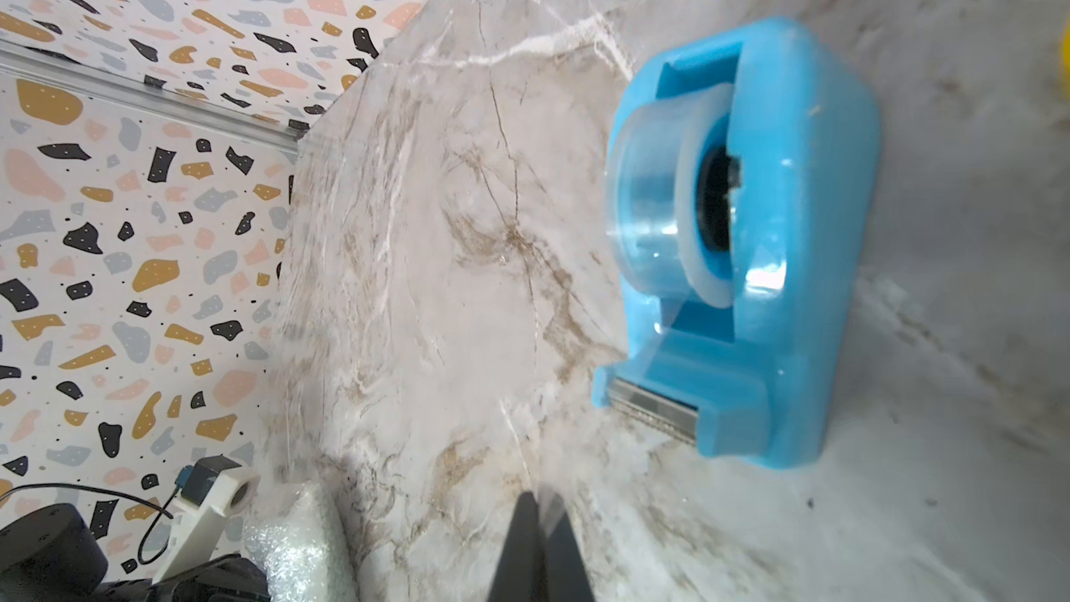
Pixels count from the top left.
The distance from the camera to the blue tape dispenser at (x=741, y=164) is 0.093 m.
The real-world width of the blue tape dispenser at (x=741, y=164) is close to 0.061 m.
The distance from the camera to the bubble wrap at (x=294, y=537) is 0.319 m.
